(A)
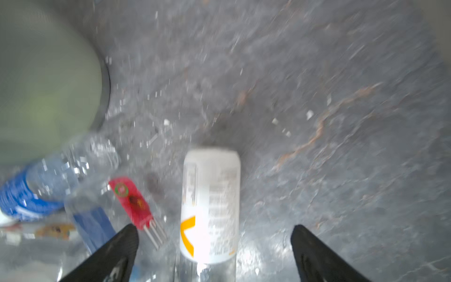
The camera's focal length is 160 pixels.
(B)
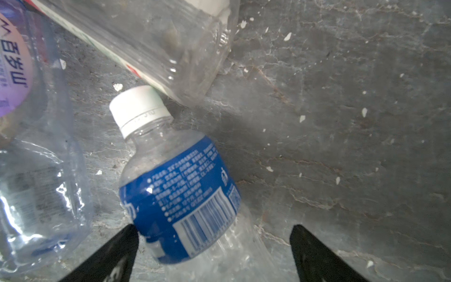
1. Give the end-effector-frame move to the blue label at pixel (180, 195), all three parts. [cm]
1.6 centimeters left, 3.2 centimeters up and 0.5 centimeters back
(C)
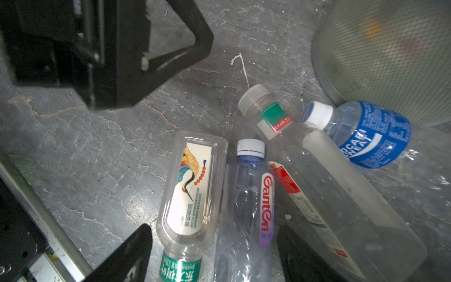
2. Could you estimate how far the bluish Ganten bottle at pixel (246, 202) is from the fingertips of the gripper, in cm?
6.6 centimeters
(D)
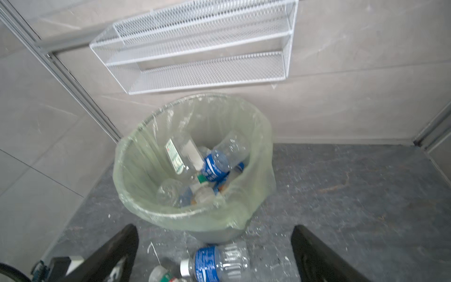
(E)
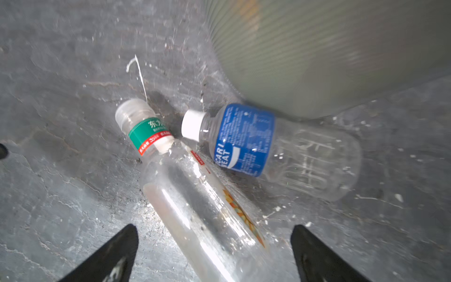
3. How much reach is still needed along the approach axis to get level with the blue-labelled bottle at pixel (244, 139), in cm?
6.0 centimeters
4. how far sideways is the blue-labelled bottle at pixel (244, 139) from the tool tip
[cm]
2.6 centimeters right
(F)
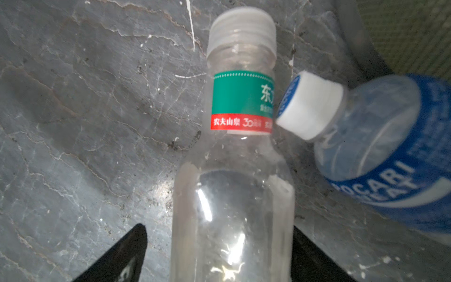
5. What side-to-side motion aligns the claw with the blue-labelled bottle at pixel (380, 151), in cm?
6.8 centimeters right
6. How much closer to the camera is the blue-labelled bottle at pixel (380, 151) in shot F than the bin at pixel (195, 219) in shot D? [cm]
13.4 centimeters
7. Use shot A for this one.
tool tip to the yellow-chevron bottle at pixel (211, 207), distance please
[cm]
6.3 centimeters
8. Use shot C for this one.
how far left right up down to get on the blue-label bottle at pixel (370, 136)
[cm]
15.6 centimeters right and 2.0 centimeters up
